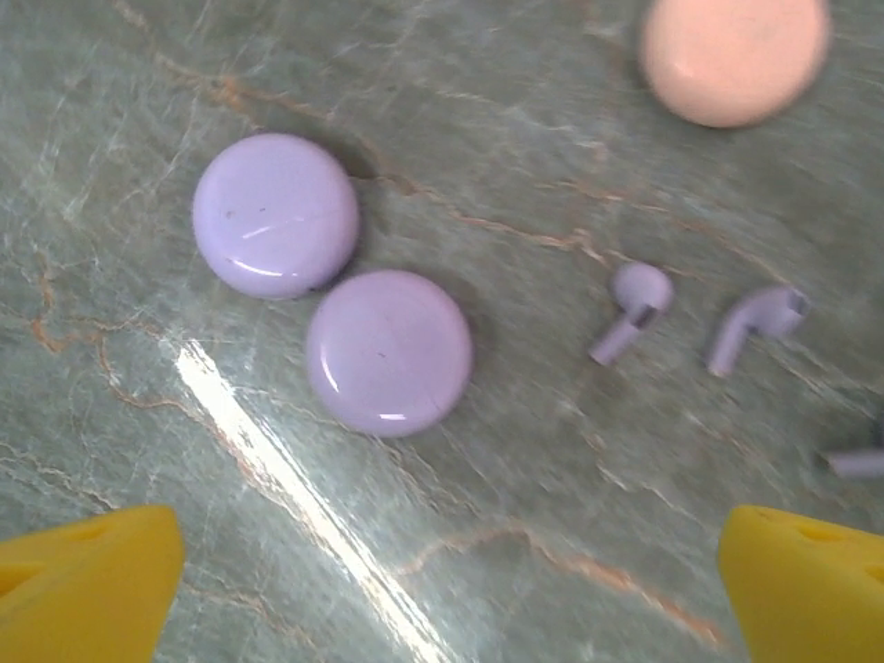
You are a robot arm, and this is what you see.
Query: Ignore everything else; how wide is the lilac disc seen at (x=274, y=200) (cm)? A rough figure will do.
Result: 5 centimeters
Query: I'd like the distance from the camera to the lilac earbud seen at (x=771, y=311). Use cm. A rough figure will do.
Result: 16 centimeters
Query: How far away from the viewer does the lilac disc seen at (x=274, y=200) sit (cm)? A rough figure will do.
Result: 16 centimeters
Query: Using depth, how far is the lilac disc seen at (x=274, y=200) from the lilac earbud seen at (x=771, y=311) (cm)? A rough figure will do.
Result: 15 centimeters
